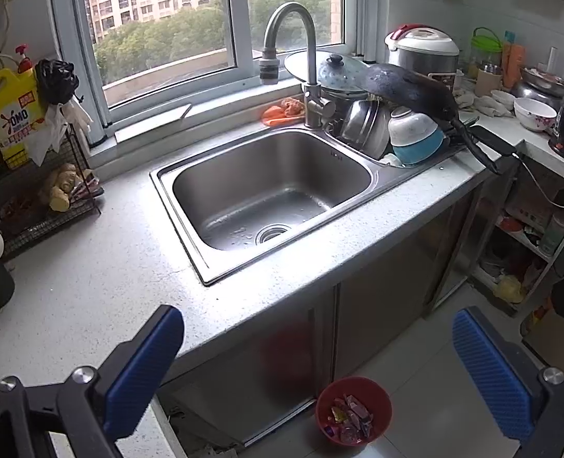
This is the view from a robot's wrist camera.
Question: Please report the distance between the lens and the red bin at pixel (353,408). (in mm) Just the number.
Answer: 868

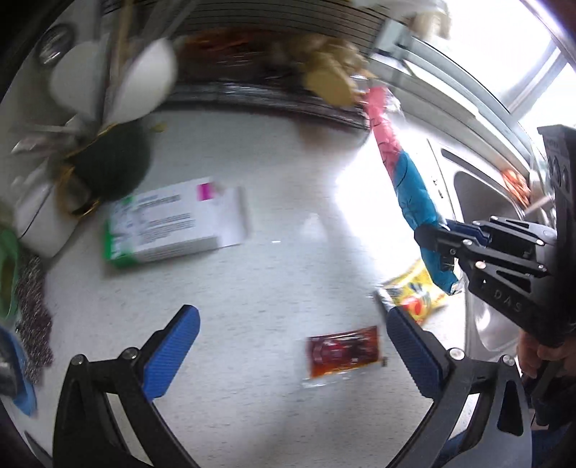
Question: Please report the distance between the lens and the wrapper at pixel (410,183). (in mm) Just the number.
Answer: 140

